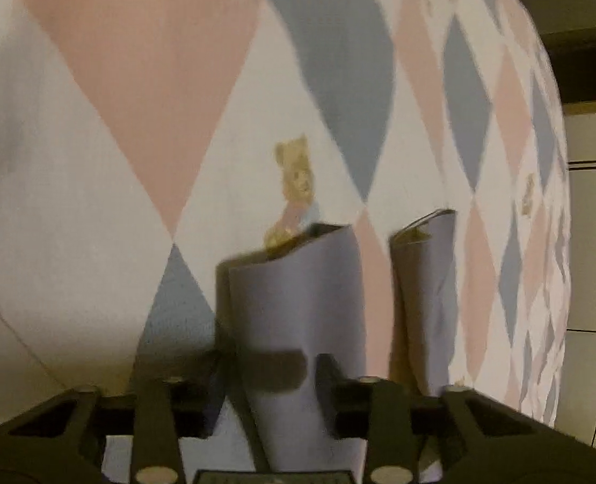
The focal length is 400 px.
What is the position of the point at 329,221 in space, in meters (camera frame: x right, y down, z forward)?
(0.017, -0.011, 0.208)

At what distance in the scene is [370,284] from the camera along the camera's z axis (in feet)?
0.802

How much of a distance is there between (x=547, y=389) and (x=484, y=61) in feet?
3.022

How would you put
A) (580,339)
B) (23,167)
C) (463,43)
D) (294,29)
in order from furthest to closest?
(580,339) > (463,43) > (294,29) > (23,167)

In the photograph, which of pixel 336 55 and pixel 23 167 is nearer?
pixel 23 167

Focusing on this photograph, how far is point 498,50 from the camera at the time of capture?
1.606 feet

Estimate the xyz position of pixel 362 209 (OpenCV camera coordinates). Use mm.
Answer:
(38, -19, 234)

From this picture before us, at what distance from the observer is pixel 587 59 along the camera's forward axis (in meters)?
2.421

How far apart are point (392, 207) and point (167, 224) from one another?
0.170 meters

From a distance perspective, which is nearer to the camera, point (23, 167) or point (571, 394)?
point (23, 167)

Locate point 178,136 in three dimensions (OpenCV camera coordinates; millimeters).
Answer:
(-43, -40, 139)

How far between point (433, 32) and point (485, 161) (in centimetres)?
17.2

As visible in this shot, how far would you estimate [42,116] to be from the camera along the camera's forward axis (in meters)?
0.102

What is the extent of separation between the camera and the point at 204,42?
14.6cm

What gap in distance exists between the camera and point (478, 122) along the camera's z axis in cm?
42.9

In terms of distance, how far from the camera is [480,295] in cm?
43.9

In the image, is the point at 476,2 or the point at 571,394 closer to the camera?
the point at 476,2

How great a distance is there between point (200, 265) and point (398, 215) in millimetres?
165

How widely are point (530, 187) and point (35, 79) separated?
67.4 centimetres

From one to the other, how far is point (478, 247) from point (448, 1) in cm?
30.0

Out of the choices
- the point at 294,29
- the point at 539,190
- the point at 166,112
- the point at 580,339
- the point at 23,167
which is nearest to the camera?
the point at 23,167

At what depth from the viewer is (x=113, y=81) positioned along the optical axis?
0.119 m

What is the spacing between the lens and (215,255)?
0.502 feet
